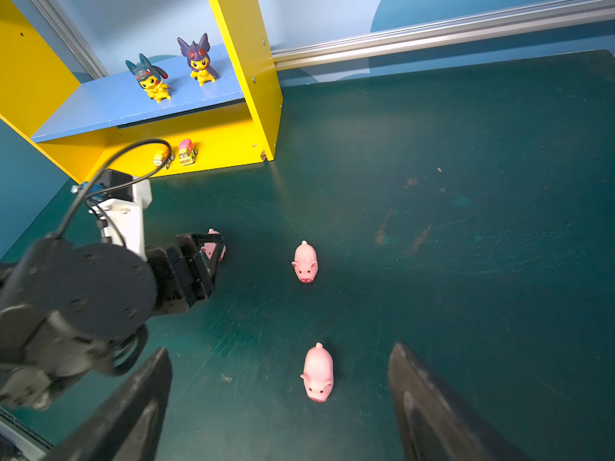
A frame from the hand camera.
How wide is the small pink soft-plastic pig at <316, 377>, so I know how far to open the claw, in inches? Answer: 1.2 in, roughly.
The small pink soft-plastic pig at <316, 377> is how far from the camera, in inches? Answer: Somewhere near 10.8 in.
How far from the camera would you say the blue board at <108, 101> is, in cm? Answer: It's 54.6 cm away.
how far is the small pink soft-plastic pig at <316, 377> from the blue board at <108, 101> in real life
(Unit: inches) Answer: Roughly 24.2 in.
